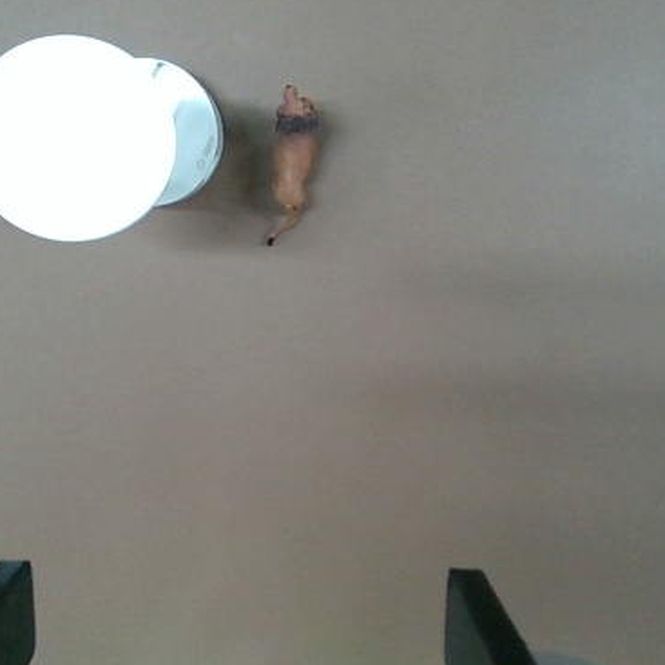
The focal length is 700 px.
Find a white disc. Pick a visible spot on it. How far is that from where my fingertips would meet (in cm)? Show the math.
Where the fingertips would meet: at (240, 608), depth ~ 16.4 cm
White disc: at (67, 134), depth ~ 38.9 cm
Ahead = object depth - fingertip depth = 38.9 - 16.4 = 22.5 cm
Right of the fingertips ~ -11.0 cm
Down from the fingertips ~ -17.8 cm
Distance = sqrt(ahead**2 + right**2 + down**2) = sqrt(22.5**2 + (-11.0)**2 + (-17.8)**2) = 30.7 cm
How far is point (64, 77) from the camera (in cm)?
38.8
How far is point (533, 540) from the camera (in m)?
0.680
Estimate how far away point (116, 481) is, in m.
0.679
